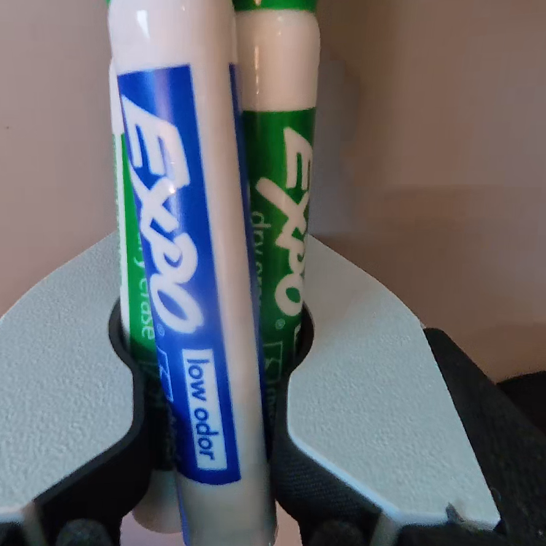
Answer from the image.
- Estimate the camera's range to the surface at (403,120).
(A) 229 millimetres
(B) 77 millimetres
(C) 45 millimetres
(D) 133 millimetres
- D
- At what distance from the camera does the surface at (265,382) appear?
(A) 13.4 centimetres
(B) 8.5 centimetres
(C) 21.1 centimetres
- B
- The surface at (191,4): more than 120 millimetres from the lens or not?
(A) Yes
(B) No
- B
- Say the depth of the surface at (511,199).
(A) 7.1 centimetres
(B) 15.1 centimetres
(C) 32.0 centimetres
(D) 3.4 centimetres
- B
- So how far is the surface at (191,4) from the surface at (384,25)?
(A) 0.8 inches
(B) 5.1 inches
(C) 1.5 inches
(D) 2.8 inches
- D
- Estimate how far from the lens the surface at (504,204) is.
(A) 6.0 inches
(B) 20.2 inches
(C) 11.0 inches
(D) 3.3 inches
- A
